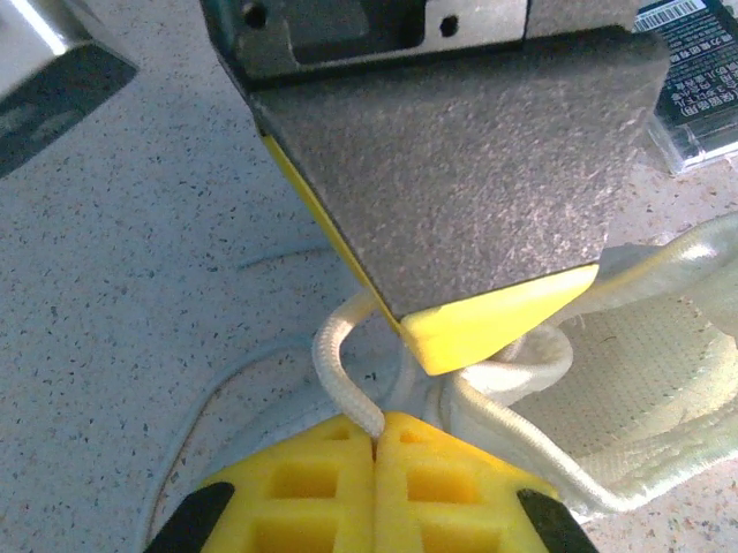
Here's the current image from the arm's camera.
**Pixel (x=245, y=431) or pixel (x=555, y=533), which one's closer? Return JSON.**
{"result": "pixel (x=555, y=533)"}

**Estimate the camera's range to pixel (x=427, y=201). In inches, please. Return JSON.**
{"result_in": 2.4}

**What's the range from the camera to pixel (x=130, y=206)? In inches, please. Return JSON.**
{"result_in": 10.1}

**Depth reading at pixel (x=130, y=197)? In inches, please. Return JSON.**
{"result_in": 10.2}

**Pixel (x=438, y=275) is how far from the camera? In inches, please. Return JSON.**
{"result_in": 2.7}

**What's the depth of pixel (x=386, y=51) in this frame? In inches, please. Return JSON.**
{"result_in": 2.4}

